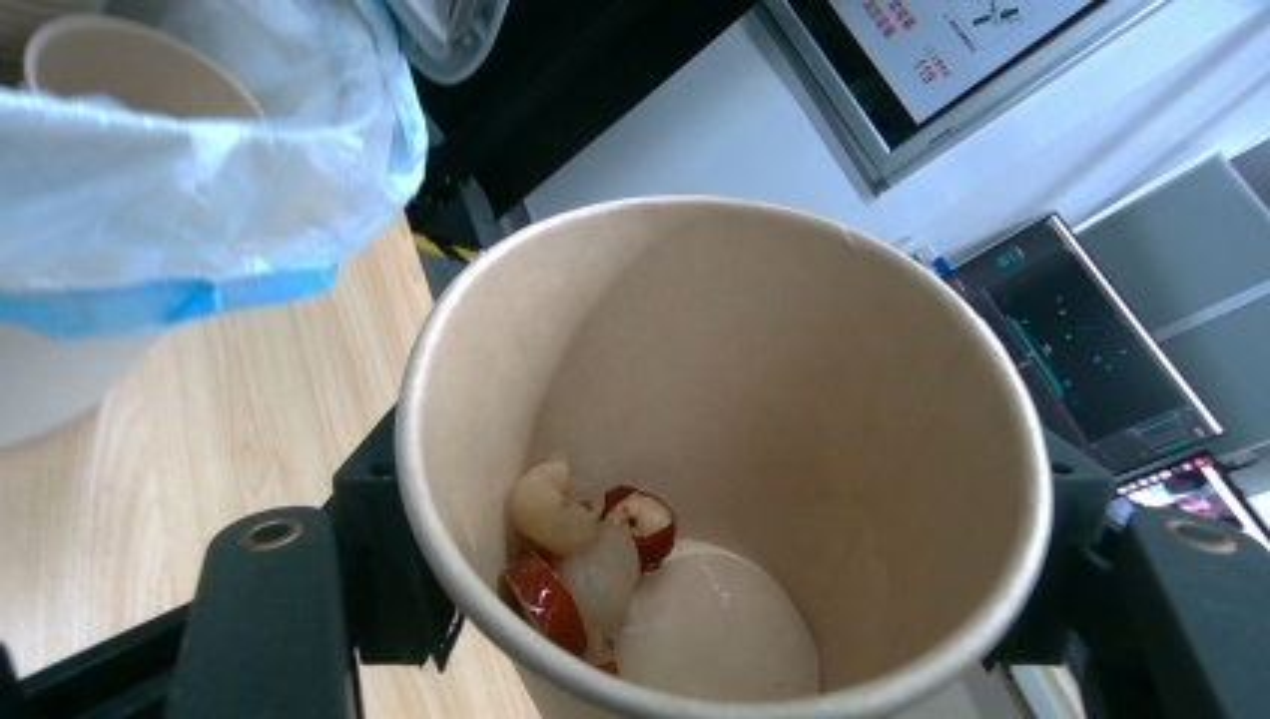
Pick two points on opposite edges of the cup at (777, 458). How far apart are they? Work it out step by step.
Physical size ~ 6.8 cm
Endpoints: (399, 458), (1043, 458)
Size in pixels = 1043 - 399 = 644 px
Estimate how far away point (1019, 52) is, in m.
1.24
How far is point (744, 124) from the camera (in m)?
1.56
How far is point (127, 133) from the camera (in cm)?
15.6
